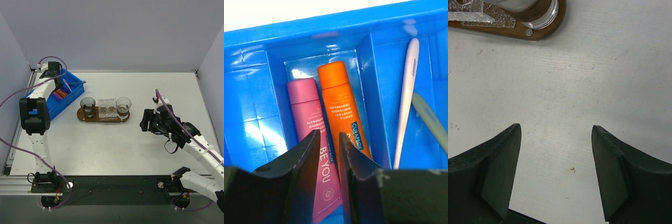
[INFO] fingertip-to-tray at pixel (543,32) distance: 0.191 meters
